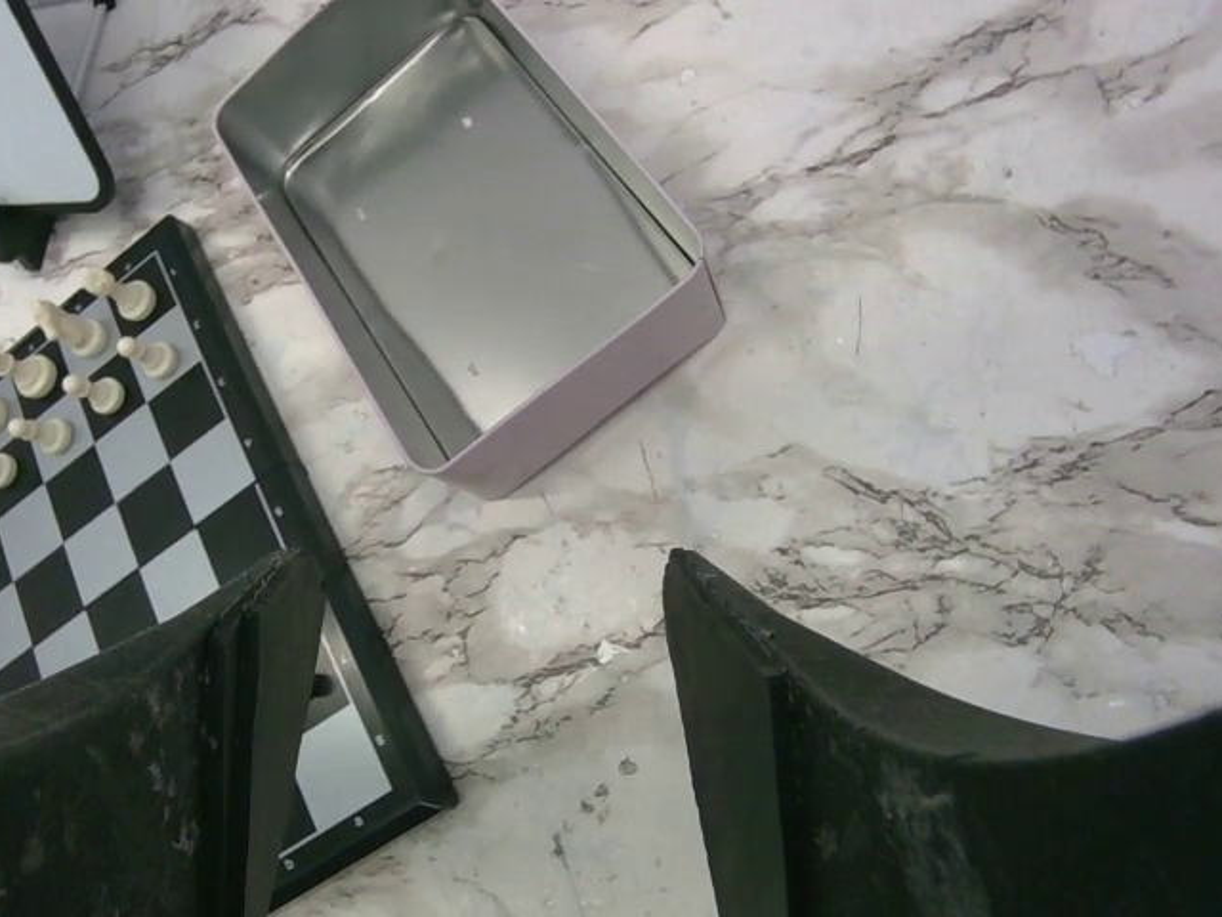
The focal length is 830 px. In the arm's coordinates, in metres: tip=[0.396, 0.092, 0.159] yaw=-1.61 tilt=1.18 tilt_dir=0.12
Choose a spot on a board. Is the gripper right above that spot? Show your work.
Board: pixel (128, 520)
Spot straight below the gripper: (656, 630)
Gap right in the picture ≈ -0.215 m
Gap up in the picture ≈ 0.050 m
Picture right, in the arm's axes = (cos(yaw), sin(yaw)) = (cos(-1.61), sin(-1.61)) = (-0.039, -0.999)
Picture up, in the arm's axes = (-sin(yaw), cos(yaw)) = (0.999, -0.039)
Move = gap right · picture right + gap up · picture up = -0.215 · (-0.039, -0.999) + 0.050 · (0.999, -0.039) = (0.058, 0.213) m
New position = tip + move = (0.396, 0.092) + (0.058, 0.213) = (0.454, 0.305) m
Length of the move = √(0.058² + 0.213²) = 0.221 m
Lined up (within 0.02 m)? 0.221 ≥ 0.02, so no
